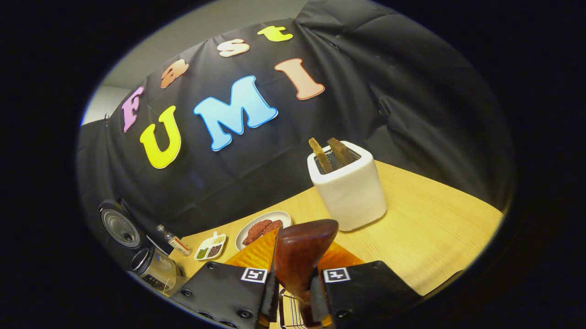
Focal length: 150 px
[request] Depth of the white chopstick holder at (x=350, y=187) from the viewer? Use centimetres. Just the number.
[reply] 23.9
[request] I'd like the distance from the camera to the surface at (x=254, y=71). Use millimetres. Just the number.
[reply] 592
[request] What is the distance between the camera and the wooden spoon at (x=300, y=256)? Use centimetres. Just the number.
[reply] 6.1
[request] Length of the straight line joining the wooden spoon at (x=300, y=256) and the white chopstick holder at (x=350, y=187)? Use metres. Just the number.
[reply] 0.200
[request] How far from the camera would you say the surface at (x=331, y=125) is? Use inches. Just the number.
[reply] 27.9
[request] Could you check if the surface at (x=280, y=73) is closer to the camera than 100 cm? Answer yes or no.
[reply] Yes
